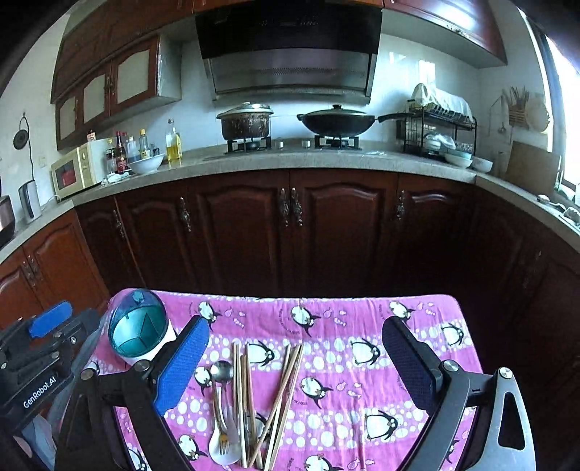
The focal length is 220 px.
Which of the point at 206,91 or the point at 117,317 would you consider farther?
the point at 206,91

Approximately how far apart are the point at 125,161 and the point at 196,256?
0.772 m

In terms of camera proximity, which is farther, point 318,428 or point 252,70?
point 252,70

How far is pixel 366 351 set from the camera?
364 millimetres

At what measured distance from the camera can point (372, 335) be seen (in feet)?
1.245

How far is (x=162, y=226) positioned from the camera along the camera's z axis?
2.763 feet

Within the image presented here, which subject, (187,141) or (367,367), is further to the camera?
(187,141)

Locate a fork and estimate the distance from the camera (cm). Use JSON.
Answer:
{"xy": [224, 440], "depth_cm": 23.3}

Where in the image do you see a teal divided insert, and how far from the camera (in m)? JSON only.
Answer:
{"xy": [137, 332], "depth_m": 0.316}

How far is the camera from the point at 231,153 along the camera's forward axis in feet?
2.824

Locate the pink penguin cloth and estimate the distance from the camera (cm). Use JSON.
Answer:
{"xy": [344, 326], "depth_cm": 39.4}

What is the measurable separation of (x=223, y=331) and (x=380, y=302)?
0.315 m

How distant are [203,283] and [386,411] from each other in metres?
0.928

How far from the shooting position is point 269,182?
74.8cm

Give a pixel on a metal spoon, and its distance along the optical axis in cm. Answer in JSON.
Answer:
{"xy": [221, 371], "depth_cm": 34.3}

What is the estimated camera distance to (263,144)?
957 mm

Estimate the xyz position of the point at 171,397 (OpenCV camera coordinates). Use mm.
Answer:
(-49, 56, 68)

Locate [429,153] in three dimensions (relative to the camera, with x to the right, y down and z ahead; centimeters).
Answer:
(72.0, -55.2, 92.4)

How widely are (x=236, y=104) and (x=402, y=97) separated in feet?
3.190

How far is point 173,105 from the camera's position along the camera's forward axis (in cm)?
100.5

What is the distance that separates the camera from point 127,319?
0.312m
